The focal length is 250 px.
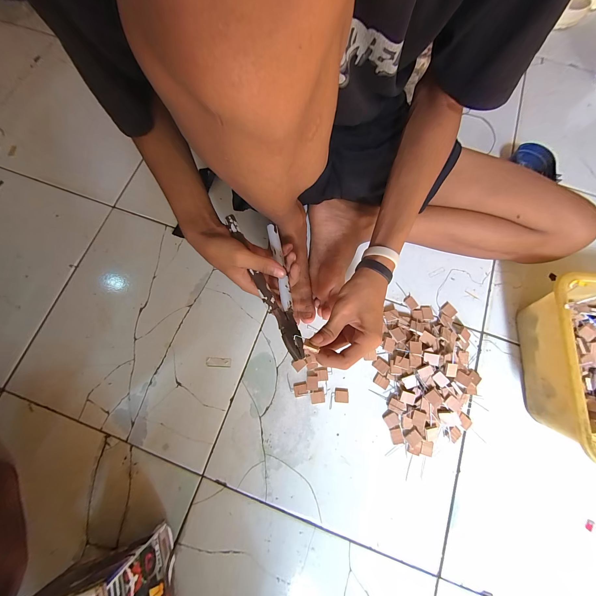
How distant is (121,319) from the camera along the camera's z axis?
0.496m

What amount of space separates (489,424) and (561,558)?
20.8cm

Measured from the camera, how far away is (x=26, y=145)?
0.588 metres

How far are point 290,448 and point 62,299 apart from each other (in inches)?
20.67

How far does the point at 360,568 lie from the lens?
0.396 m

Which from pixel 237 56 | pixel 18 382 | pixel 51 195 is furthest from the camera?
pixel 51 195

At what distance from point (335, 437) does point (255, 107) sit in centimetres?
47.2

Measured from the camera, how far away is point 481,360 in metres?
0.477

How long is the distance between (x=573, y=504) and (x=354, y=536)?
367 millimetres

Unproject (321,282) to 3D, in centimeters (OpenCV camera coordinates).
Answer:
(4.2, -2.7, 45.5)

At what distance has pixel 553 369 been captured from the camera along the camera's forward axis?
0.385 m

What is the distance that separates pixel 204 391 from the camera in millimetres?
462

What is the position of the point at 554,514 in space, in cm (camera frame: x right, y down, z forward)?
(42.5, 35.7, 42.1)

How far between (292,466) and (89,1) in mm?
592

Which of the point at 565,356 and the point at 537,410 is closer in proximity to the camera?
the point at 565,356

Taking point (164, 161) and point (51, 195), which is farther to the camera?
point (51, 195)

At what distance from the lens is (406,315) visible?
0.496 meters

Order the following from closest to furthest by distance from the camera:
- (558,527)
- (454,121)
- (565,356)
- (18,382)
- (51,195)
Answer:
(454,121) < (565,356) < (558,527) < (18,382) < (51,195)

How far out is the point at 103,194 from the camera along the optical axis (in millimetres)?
549

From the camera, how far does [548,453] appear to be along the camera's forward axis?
0.442 metres

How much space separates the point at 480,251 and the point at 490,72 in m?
0.312

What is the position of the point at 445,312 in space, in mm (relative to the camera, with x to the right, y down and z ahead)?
(288, 29, 496)

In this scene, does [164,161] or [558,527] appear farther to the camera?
[558,527]
